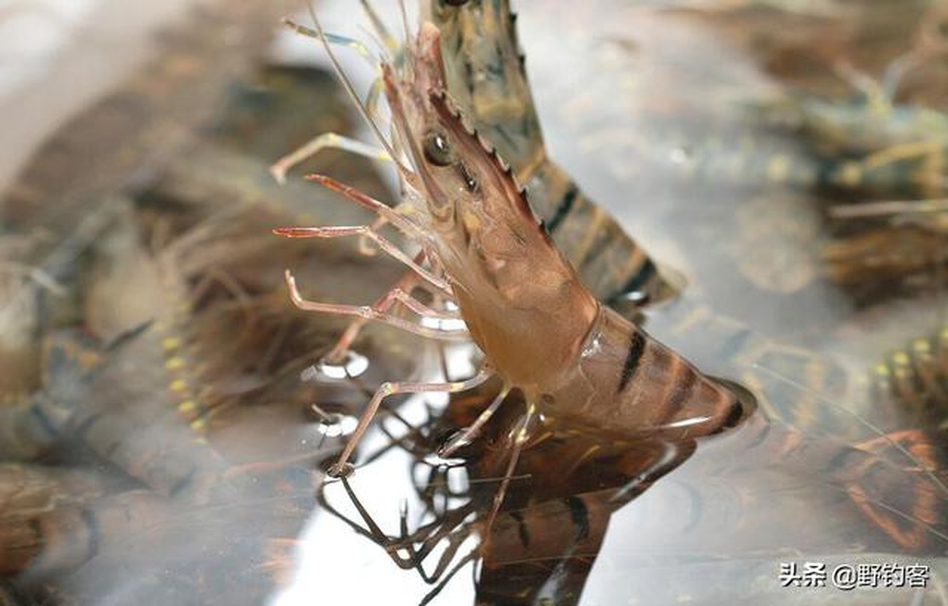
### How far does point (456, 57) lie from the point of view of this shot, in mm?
454 mm.

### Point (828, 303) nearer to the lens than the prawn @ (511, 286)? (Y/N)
N.

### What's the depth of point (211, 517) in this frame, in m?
0.399 m.

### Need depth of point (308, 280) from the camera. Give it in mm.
475 mm.

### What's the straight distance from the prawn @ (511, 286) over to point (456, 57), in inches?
3.3 in.

